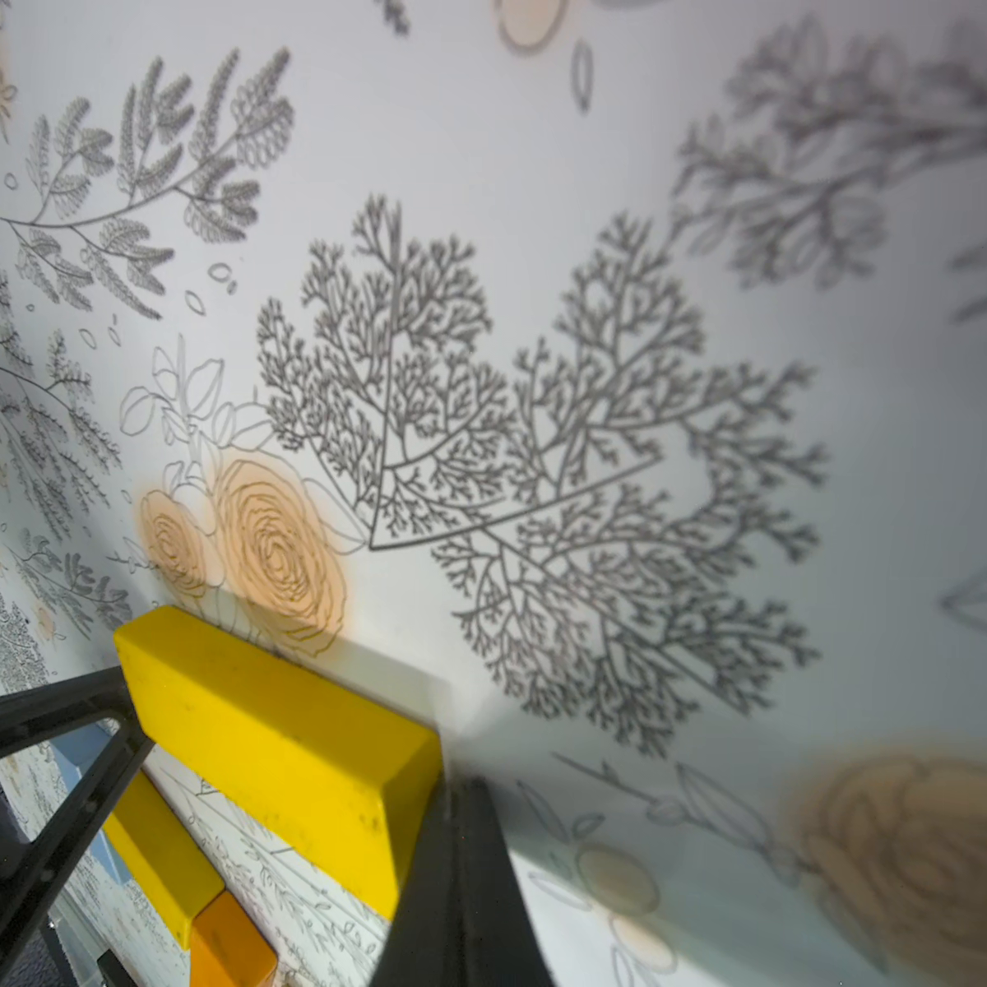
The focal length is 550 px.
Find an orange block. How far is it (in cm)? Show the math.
Location: (231, 954)
Edges: (191, 938), (263, 938)
Size in the image = 263 − 191 = 72 px
True size ≈ 2.3 cm
Depth = focal length × true size ÷ size in the image = 550 × 2.3 ÷ 72 = 17.6 cm
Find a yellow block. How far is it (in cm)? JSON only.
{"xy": [319, 758], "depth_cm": 9.3}
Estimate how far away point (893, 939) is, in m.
0.060
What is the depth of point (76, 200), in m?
0.111
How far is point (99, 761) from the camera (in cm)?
14.5
